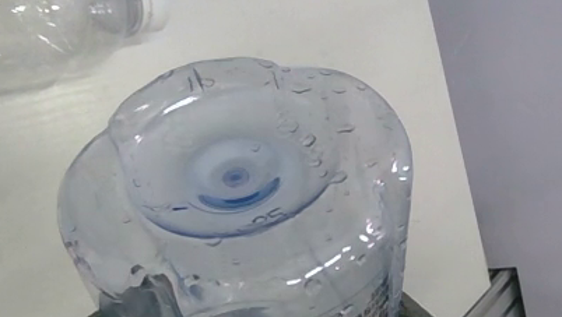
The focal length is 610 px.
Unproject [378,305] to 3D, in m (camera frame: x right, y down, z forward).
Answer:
(0.016, 0.024, 0.098)

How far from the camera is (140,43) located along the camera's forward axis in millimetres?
384

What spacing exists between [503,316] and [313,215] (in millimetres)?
695

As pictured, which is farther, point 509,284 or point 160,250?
point 509,284

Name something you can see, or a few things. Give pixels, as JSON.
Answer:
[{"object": "blue-capped clear bottle", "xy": [239, 210]}]

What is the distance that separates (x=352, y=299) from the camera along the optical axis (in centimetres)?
9.0

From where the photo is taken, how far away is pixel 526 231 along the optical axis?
2.316 feet

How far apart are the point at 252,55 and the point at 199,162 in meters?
0.360

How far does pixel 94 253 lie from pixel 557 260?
70.8 centimetres

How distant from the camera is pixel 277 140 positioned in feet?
0.331

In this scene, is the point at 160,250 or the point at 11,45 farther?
the point at 11,45

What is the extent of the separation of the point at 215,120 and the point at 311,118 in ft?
0.054

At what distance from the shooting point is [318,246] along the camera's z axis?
8.6 centimetres

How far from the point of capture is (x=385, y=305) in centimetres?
10.2

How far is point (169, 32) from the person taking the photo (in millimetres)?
402

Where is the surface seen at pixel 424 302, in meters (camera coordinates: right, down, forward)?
(0.142, 0.142, 0.585)

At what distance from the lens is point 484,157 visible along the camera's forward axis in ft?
2.326

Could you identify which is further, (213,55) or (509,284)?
(509,284)
